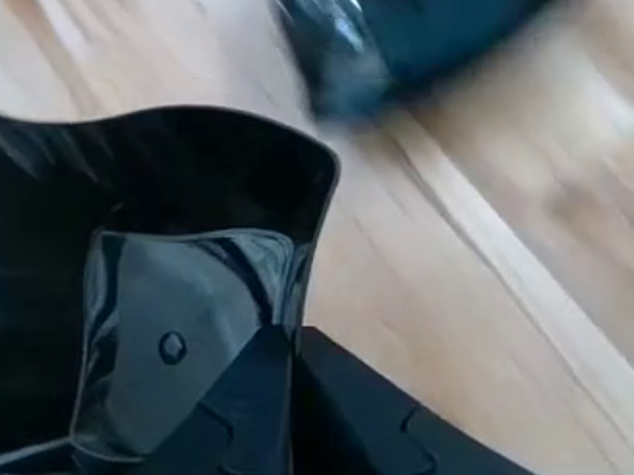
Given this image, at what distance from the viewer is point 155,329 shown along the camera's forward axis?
11.9cm

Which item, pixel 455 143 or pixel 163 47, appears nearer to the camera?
pixel 455 143

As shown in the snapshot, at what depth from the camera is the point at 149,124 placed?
12.0 cm

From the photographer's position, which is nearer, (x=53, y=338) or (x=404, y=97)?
(x=53, y=338)

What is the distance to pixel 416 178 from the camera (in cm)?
19.6

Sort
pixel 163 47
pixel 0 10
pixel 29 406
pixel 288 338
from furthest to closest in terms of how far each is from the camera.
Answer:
pixel 0 10 > pixel 163 47 > pixel 29 406 > pixel 288 338

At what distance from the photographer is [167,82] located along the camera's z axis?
0.781ft

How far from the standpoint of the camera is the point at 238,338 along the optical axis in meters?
0.116

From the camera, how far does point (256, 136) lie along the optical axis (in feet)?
0.388

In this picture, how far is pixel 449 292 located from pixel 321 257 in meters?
0.041

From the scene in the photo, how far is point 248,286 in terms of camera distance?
0.384ft

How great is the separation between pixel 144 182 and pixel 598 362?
0.412 ft

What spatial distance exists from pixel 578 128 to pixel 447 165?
1.41 inches

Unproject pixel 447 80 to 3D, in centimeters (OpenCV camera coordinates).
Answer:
(3.5, -4.3, 17.7)

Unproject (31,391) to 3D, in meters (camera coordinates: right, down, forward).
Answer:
(-0.058, 0.031, 0.120)

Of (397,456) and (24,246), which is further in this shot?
(24,246)

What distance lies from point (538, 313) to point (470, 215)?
0.033 meters

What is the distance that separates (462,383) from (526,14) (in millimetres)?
100

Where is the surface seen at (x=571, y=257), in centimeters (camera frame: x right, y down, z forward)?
(6.7, 0.5, 17.7)

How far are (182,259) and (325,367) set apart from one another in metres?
0.045

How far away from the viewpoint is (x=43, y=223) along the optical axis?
0.123 metres

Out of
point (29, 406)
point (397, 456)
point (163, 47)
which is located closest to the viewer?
point (397, 456)

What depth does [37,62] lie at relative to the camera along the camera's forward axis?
10.52 inches
